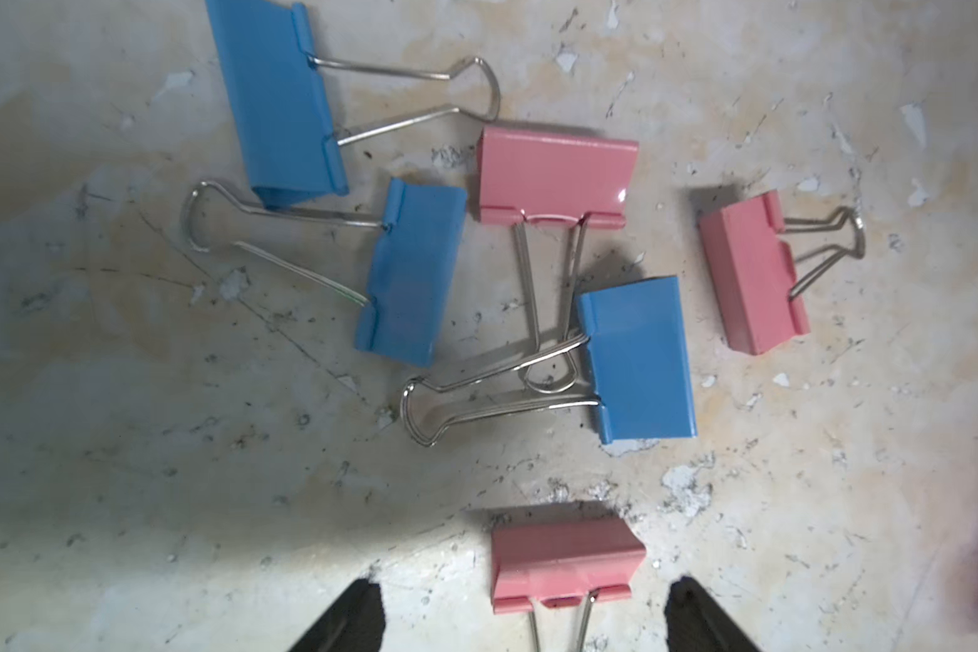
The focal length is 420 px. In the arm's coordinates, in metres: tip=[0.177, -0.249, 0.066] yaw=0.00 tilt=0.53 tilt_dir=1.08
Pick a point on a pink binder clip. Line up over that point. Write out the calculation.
Pink binder clip: pixel (757, 285)
Where the gripper would land: (492, 511)
Offset right in the image ≈ 0.094 m
Offset up in the image ≈ 0.074 m
Image right, in the arm's axes = (cos(yaw), sin(yaw)) = (cos(0.00), sin(0.00)) = (1.000, 0.000)
Image up, in the arm's axes = (-sin(yaw), cos(yaw)) = (0.000, 1.000)
Move = offset right × image right + offset up × image up = 0.094 × (1.000, 0.000) + 0.074 × (0.000, 1.000) = (0.094, 0.074) m
New position = tip + move = (0.177, -0.249) + (0.094, 0.074) = (0.271, -0.175) m
Distance to move = √(0.094² + 0.074²) = 0.120 m
Already lined up (within 0.02 m)? 0.120 ≥ 0.02, so no
